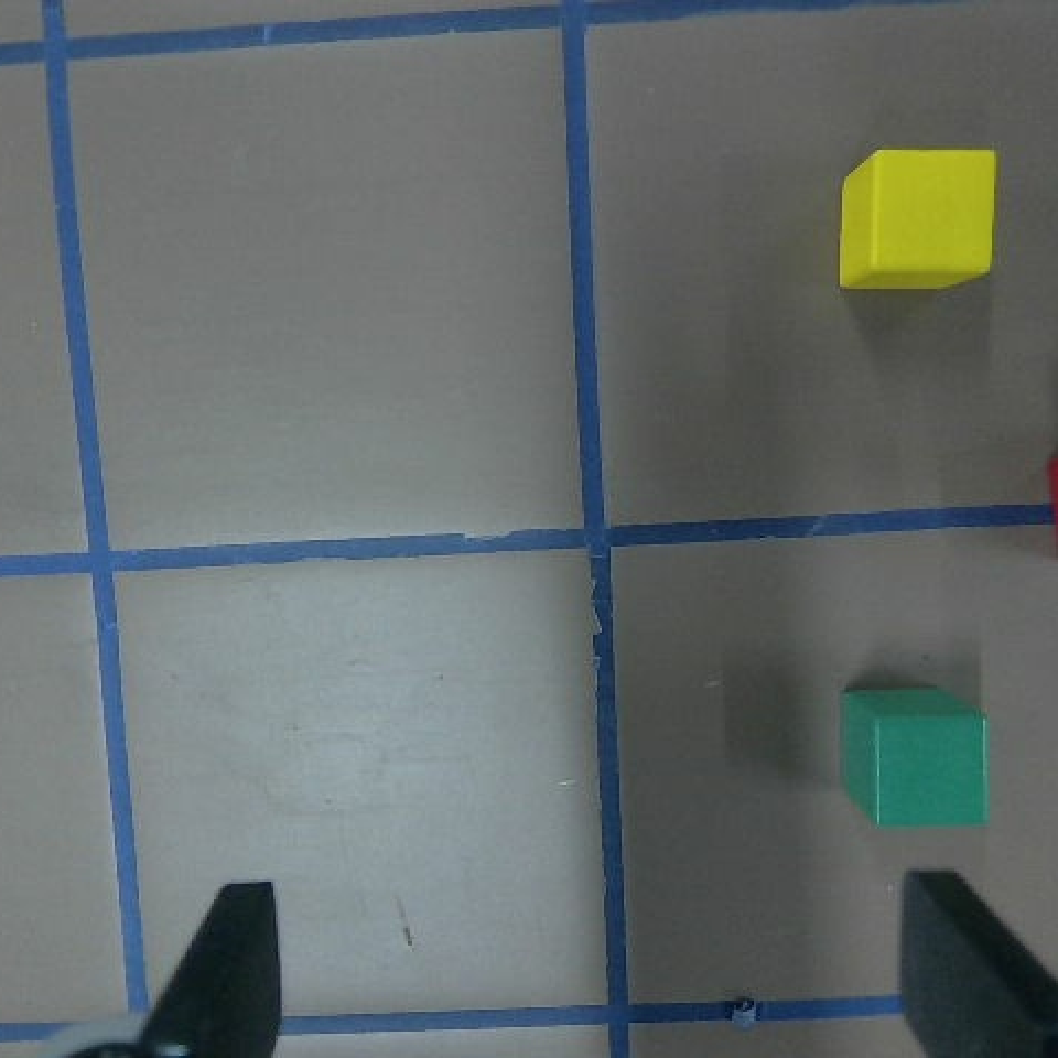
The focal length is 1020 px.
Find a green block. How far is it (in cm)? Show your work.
Pixel: (915, 761)
Opposite edges: (843, 757), (986, 757)
Apparent size = 986 - 843 = 143 px
Physical size: about 6.1 cm
Distance = focal length * physical size / apparent size = 1020 * 6.1 / 143 = 43.5 cm
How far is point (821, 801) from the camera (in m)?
0.493
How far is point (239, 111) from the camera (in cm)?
47.1
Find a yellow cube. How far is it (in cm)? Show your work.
Pixel: (920, 208)
Opposite edges: (843, 219), (992, 219)
Apparent size = 992 - 843 = 149 px
Physical size: about 6.1 cm
Distance = focal length * physical size / apparent size = 1020 * 6.1 / 149 = 41.8 cm
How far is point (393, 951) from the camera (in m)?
0.507
